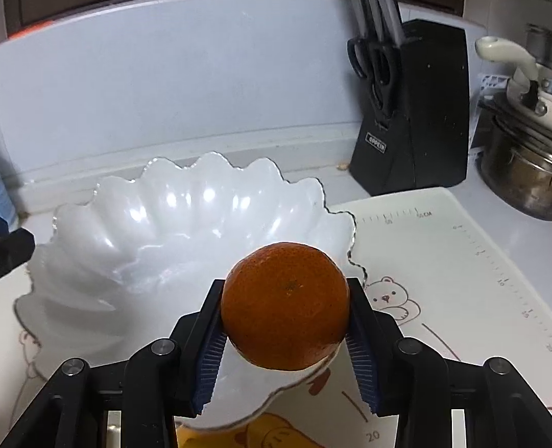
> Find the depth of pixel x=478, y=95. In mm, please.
I'd estimate 387 mm.
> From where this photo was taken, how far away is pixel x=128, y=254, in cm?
It's 30.2 cm away.
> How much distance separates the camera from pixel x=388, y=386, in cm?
I'd estimate 6.4 cm.
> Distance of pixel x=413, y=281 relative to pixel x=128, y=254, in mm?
Approximately 290 mm.
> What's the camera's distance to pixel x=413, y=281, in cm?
I'd say 28.9 cm.
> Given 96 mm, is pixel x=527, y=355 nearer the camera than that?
Nope
